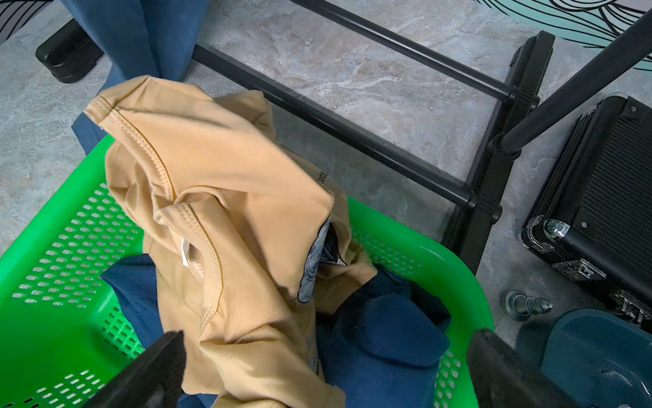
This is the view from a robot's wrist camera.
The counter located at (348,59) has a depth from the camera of 0.42m.
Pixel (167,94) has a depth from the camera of 0.21m.
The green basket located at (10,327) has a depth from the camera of 0.24m.
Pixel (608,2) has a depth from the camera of 0.40m.
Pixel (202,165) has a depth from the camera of 0.19m.
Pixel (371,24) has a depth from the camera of 0.43m.
